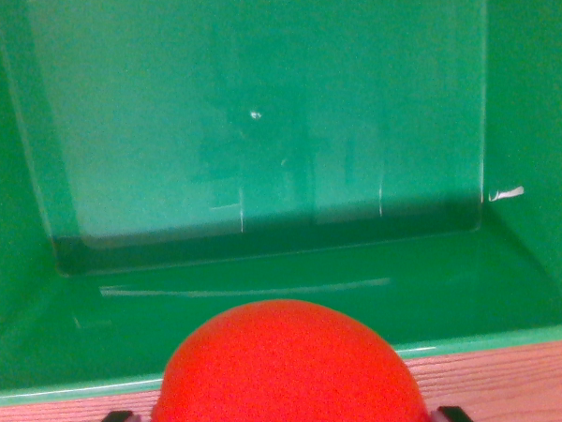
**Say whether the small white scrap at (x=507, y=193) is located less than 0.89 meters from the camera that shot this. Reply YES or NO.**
YES

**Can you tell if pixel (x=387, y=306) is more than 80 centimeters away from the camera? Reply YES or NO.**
NO

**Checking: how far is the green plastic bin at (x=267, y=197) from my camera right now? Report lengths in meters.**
0.446 meters

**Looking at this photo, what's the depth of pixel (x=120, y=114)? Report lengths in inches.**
16.6 inches

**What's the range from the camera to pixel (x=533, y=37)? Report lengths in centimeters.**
37.1 centimeters

